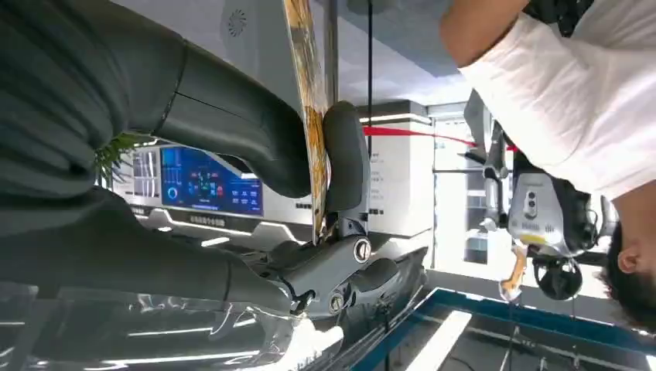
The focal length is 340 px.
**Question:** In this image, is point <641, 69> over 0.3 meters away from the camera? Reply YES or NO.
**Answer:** YES

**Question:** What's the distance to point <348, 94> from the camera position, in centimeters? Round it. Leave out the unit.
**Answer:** 481

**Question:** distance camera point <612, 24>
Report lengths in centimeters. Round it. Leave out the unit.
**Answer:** 55

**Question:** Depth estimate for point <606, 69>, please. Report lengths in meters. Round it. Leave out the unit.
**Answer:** 0.52

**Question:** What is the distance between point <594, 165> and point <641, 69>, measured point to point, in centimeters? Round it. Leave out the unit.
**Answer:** 15

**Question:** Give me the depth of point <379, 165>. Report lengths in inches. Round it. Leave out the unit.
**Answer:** 221

